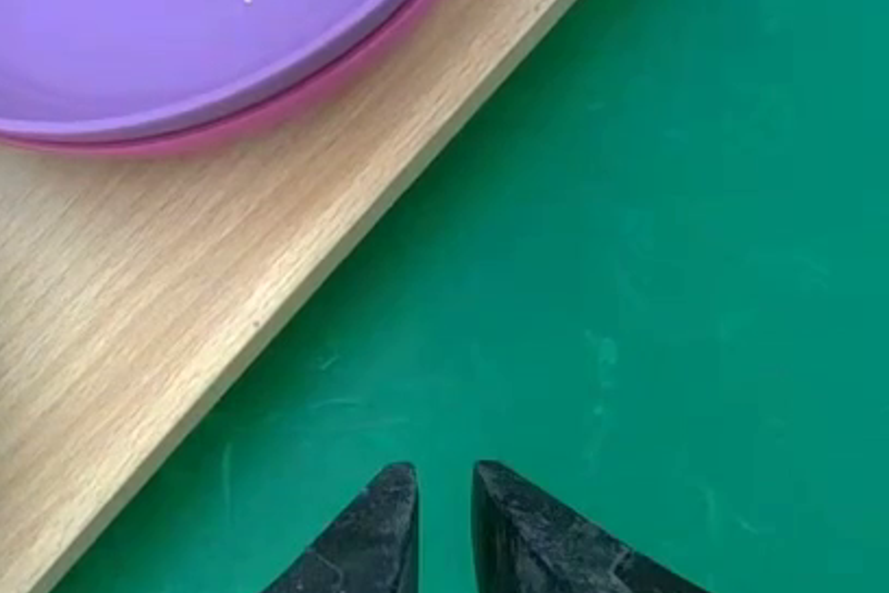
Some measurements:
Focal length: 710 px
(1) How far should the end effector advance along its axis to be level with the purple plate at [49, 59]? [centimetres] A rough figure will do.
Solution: 11 centimetres more.
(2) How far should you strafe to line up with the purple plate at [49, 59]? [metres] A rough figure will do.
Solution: About 0.10 metres to the left.
